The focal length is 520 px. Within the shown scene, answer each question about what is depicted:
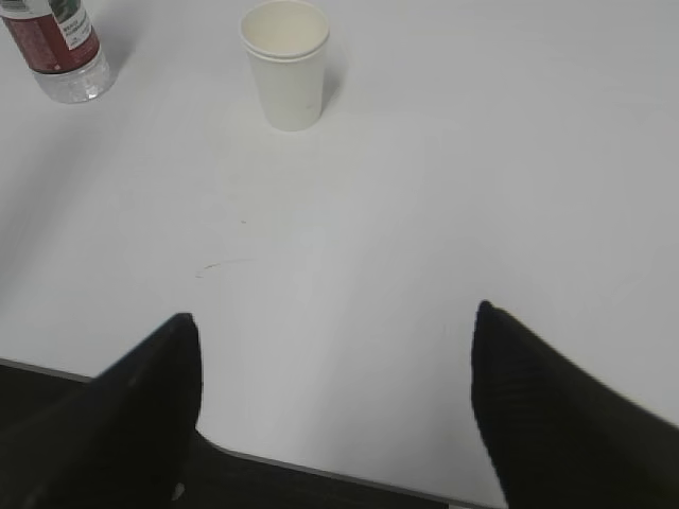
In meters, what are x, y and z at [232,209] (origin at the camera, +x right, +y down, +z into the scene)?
(-0.089, -0.021, 0.425)

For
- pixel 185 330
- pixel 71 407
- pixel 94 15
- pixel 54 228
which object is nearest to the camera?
pixel 71 407

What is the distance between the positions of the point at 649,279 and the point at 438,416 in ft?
0.649

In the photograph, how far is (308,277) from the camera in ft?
1.286

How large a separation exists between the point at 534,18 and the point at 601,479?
59.7 cm

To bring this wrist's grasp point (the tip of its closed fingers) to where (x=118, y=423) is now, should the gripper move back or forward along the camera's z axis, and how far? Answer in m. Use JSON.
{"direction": "back", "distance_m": 0.044}

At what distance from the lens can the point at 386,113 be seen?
48.9cm

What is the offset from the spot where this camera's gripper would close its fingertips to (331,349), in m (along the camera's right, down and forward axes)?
(-0.006, 0.054, 0.240)

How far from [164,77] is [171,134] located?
0.076m

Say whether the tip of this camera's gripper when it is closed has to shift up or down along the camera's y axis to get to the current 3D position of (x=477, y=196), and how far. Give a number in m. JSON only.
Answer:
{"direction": "up", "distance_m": 0.058}

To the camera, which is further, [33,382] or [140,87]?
[140,87]

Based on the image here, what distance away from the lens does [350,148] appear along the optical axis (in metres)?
0.464

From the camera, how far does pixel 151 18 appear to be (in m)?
0.560

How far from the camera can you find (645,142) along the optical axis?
473mm

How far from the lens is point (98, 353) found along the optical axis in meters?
0.356

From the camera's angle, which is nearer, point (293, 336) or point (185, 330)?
point (185, 330)

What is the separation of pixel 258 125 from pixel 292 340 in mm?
212

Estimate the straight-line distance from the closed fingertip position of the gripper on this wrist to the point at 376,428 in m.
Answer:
0.234

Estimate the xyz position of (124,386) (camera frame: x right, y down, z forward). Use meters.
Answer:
(-0.035, 0.025, 0.085)

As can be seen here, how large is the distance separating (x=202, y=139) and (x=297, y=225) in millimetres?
128

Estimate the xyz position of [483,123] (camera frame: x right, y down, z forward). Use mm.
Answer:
(131, -104, 484)

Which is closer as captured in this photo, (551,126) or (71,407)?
(71,407)

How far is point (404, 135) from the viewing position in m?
0.474

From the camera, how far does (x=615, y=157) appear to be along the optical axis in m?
0.462

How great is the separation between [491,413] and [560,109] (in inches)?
17.79

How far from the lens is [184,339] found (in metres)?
0.105

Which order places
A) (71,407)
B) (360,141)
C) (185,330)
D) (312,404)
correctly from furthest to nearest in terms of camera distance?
(360,141) > (312,404) > (185,330) > (71,407)
